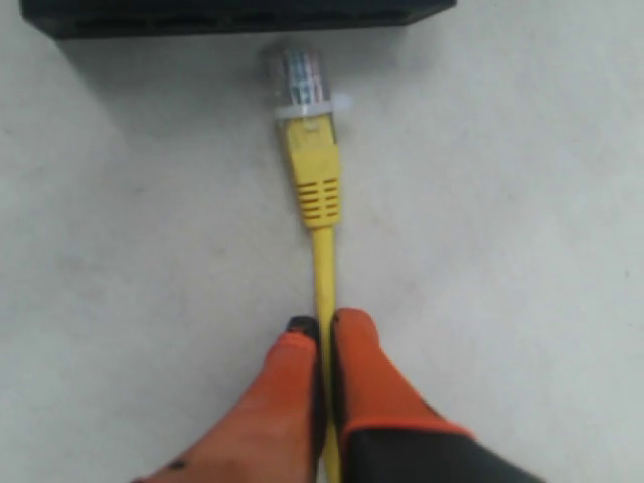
[request] What distance separates point (122, 332) from the camera? (Unit: centimeters)
[reply] 12.1cm
[request] Now determine: point (365, 196) or point (634, 380), which is farther from the camera?
[reply] point (634, 380)
[request] Estimate the camera's range to point (329, 417). (Unit: centimeters)
[reply] 11.3cm
[request] does the camera sit more than 6cm from point (33, 35)
[reply] yep
[request] Say the depth of point (113, 281). (Unit: centimeters)
[reply] 11.9cm
[request] Camera-to-point (37, 124) range? (Unit: centimeters)
[reply] 10.9cm
